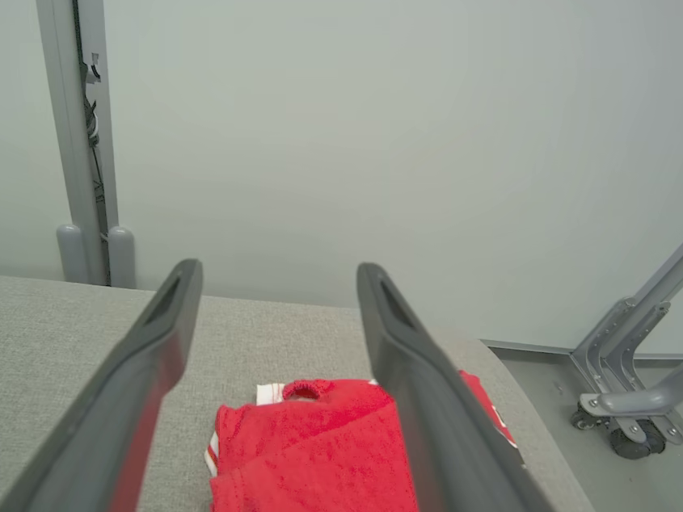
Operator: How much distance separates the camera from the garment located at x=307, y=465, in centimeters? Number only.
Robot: 21.0
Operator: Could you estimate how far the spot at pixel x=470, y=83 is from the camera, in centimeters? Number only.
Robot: 55.6
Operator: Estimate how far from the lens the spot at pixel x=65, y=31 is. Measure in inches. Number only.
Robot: 16.5
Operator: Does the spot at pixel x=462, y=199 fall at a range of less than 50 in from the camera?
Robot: Yep
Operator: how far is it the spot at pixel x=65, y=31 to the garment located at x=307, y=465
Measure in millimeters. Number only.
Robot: 536
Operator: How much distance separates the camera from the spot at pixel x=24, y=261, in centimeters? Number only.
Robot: 57.8
